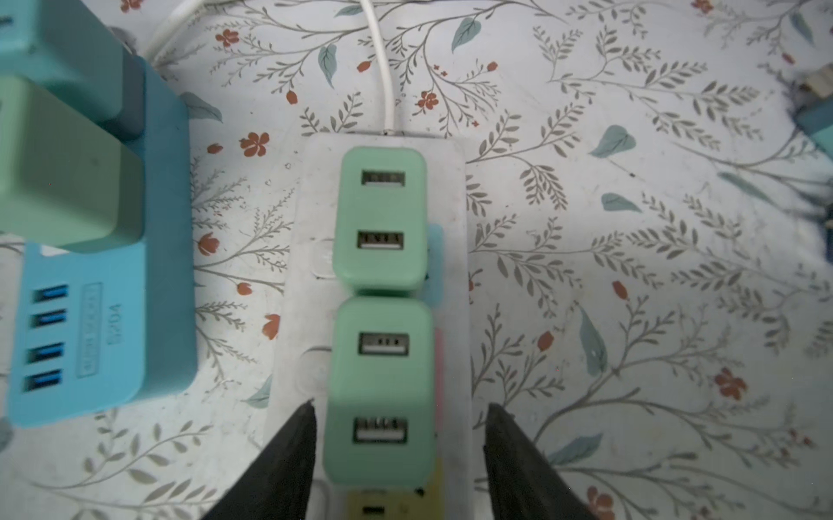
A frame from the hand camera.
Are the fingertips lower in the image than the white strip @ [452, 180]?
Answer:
yes
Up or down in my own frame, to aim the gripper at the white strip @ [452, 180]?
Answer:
up
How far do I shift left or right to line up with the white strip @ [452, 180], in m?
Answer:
right 0.026m
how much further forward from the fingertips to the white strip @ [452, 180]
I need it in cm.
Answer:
approximately 7.4cm
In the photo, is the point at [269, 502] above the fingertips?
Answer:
no
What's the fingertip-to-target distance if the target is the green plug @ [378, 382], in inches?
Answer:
approximately 1.3in
